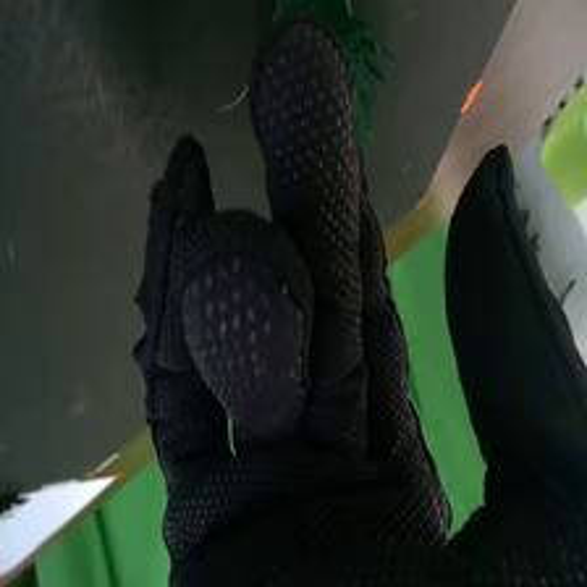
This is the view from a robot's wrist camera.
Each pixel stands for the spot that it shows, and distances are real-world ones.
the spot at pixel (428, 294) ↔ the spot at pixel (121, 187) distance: 131.4 centimetres.
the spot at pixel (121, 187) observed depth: 12.0 centimetres.
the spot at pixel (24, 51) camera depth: 7.8 centimetres.
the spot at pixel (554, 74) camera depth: 33.2 centimetres.
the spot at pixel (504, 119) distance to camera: 33.1 centimetres.
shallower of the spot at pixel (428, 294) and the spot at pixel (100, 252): The spot at pixel (100, 252).
